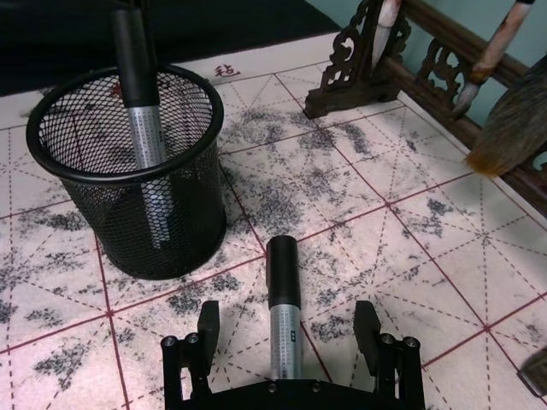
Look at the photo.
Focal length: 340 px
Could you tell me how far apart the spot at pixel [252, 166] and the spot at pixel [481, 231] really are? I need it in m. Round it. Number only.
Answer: 0.18
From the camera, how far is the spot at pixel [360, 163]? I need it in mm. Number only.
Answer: 278
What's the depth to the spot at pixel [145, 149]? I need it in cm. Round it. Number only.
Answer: 16
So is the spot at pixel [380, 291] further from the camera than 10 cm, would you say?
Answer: Yes
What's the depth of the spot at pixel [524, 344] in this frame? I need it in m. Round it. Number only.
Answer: 0.19
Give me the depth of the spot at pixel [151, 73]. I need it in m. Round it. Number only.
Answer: 0.16
